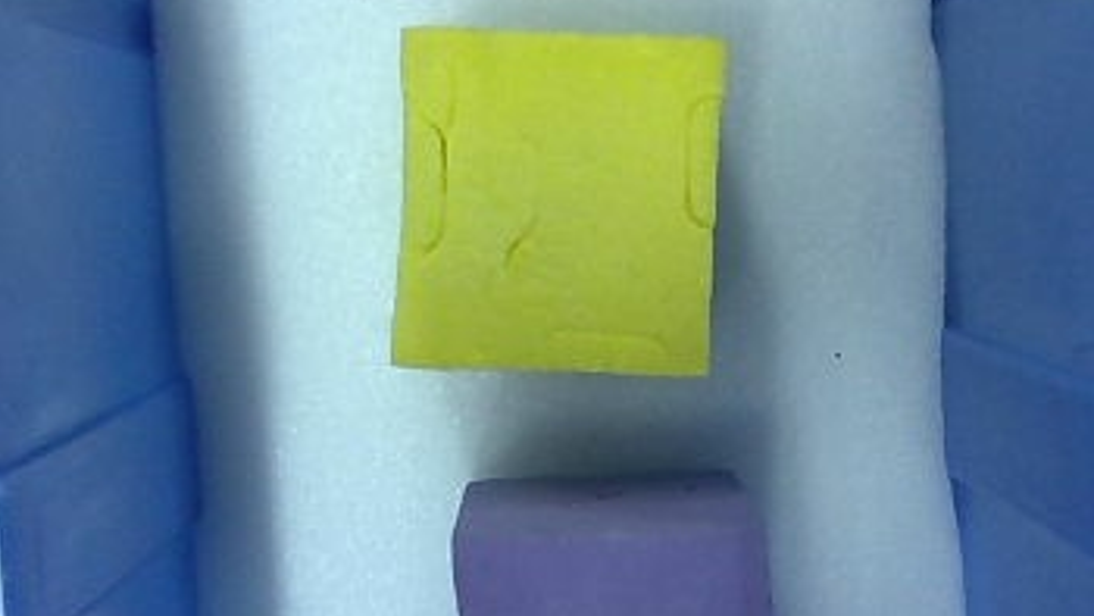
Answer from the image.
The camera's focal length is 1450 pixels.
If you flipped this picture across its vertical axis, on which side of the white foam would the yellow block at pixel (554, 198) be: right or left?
left

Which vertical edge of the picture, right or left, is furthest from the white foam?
right

